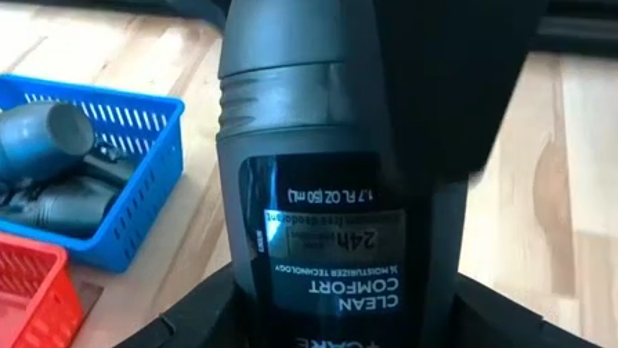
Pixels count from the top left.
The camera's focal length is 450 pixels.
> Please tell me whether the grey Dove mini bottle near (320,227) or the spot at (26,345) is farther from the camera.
the spot at (26,345)
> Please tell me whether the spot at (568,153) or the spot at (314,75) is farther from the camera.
the spot at (568,153)
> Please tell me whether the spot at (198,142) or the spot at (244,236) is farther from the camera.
the spot at (198,142)
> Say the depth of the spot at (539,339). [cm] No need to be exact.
7 centimetres
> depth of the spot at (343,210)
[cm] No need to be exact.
7 centimetres
